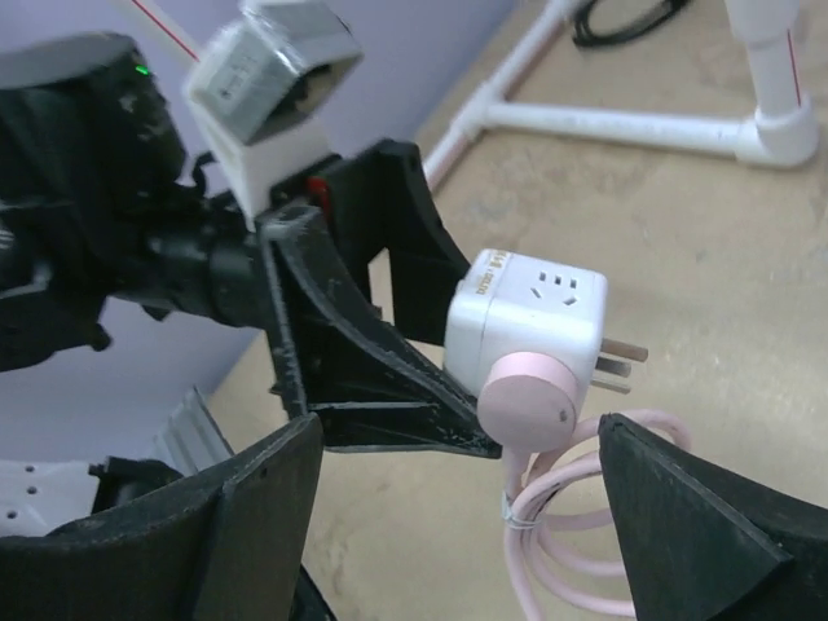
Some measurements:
[request] Looking at the pink round plug, how wide is it?
[reply] Measured across, the pink round plug comes to 3.4cm.
[request] I'd like the distance from the camera to the pink round plug.
[reply] In this image, the depth of the pink round plug is roughly 19.7cm.
